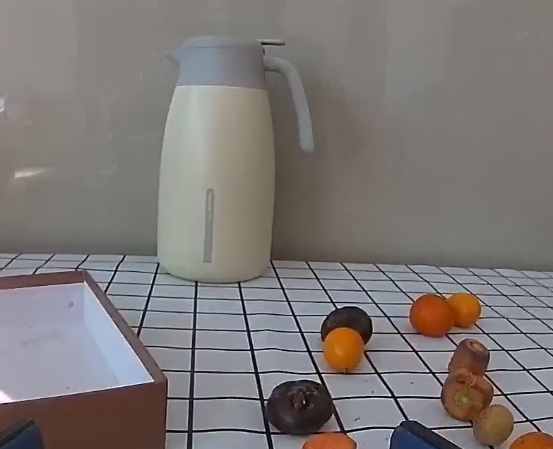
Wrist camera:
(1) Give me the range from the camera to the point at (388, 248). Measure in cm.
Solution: About 74.1 cm from the camera.
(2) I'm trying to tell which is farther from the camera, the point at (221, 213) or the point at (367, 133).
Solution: the point at (367, 133)
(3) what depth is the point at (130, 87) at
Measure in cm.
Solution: About 66.3 cm.
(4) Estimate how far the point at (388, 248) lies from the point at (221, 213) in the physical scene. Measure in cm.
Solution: Around 28.5 cm, point to point.
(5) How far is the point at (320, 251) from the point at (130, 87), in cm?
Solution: It's about 33.9 cm.
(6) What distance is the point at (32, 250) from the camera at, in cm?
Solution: It's 68.1 cm away.
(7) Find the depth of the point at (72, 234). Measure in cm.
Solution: About 68.4 cm.
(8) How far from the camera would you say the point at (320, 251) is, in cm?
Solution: Approximately 72.9 cm.
